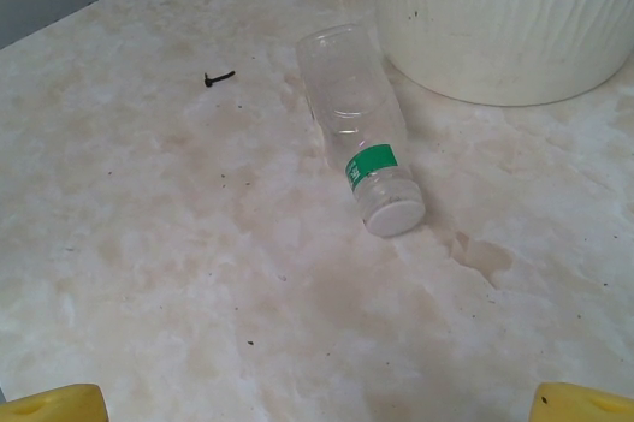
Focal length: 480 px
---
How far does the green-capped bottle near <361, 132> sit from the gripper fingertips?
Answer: 23.9 centimetres
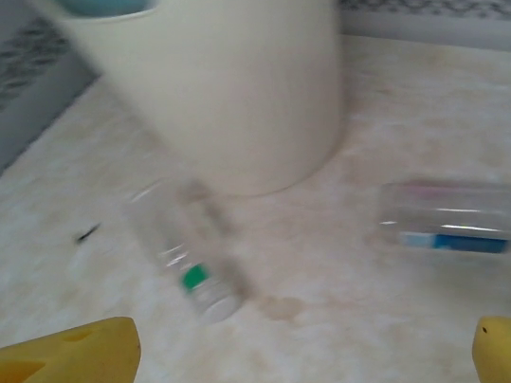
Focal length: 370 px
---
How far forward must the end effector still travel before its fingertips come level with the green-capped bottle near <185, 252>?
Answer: 23.4 centimetres
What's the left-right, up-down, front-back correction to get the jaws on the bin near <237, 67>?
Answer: Left: 5.1 centimetres; up: 3.5 centimetres; forward: 23.6 centimetres
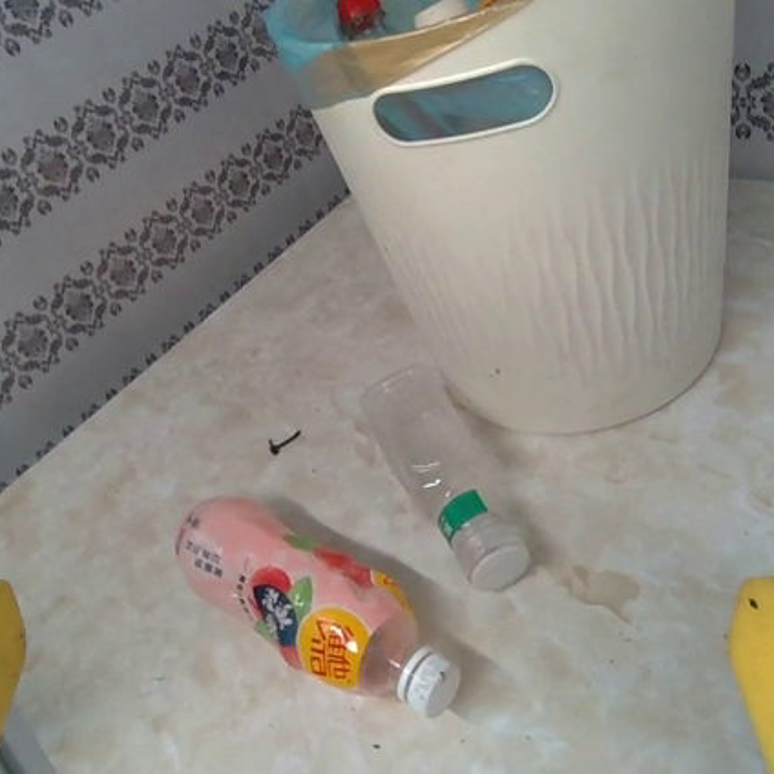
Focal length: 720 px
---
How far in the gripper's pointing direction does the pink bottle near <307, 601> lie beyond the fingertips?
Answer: 22.6 centimetres
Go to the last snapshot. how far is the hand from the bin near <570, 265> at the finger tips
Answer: 31.5 centimetres
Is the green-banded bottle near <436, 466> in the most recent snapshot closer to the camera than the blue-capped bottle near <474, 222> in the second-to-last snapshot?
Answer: No
